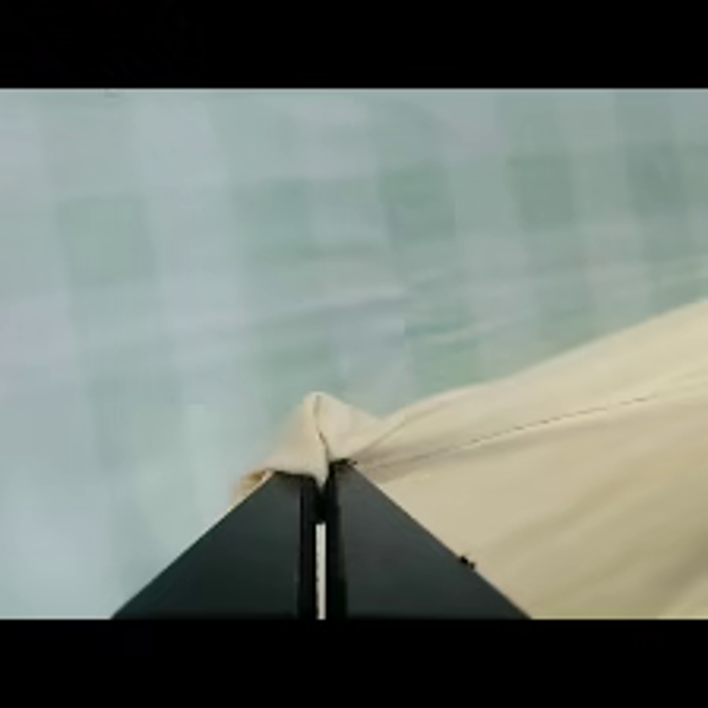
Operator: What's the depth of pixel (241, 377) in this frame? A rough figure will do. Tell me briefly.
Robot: The depth of pixel (241, 377) is 35 cm.
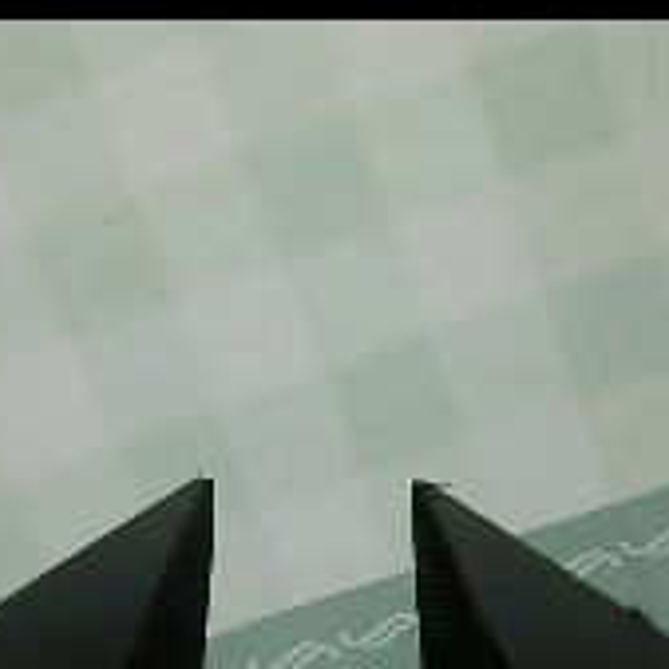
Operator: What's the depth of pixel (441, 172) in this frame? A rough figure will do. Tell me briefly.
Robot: The depth of pixel (441, 172) is 31 cm.
